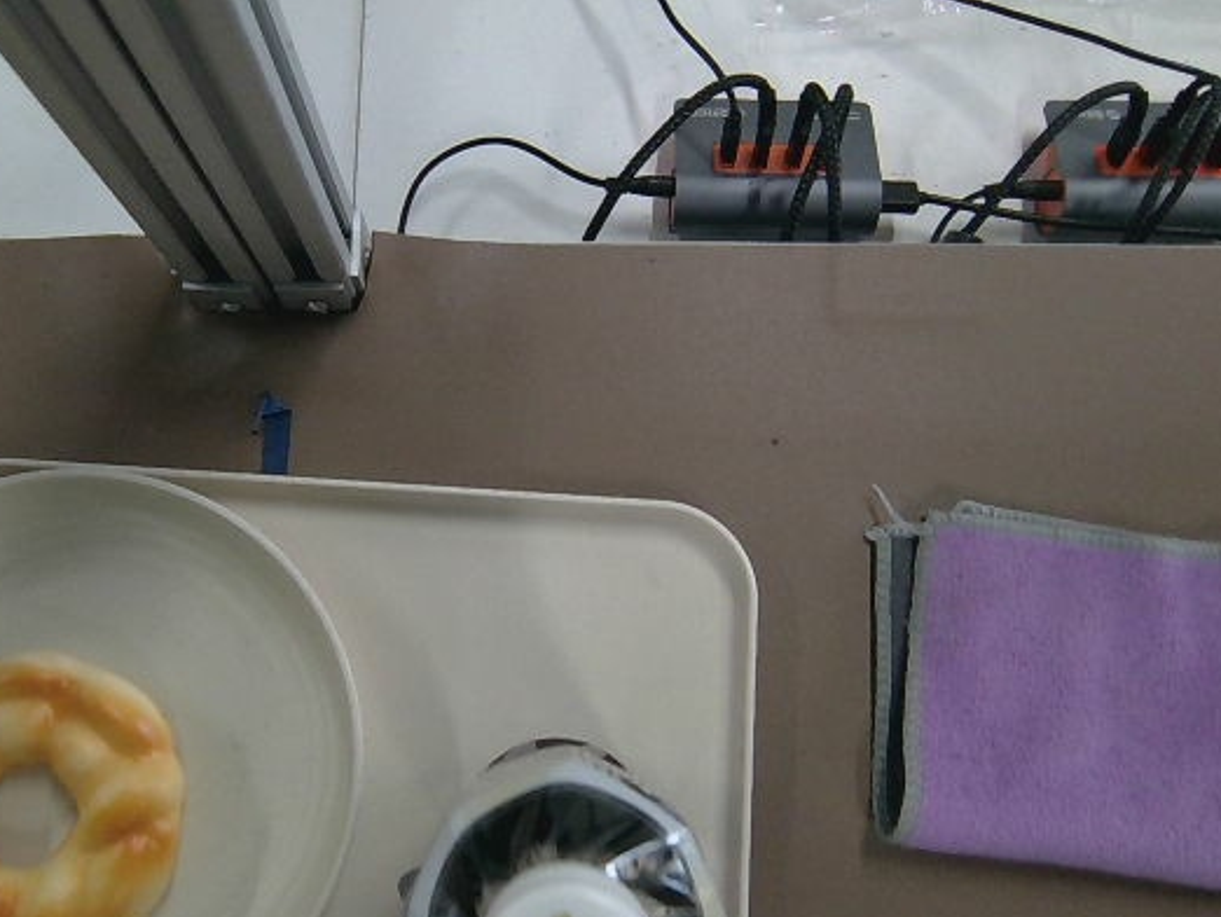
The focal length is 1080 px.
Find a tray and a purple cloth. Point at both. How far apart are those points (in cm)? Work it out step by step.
Tray: at (501, 616), depth ≈ 39.0 cm
Purple cloth: at (1067, 709), depth ≈ 36.4 cm
Difference across the image ≈ 19.3 cm
Depth difference = 39.0 − 36.4 = 2.6 cm
Straight-line distance = √(difference across the image² + depth difference²) = √(19.3² + 2.6²) = 19.5 cm
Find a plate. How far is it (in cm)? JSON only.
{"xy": [127, 574], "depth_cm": 38.7}
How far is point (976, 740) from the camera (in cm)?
36.3
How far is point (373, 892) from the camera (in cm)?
37.5
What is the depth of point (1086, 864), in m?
0.36
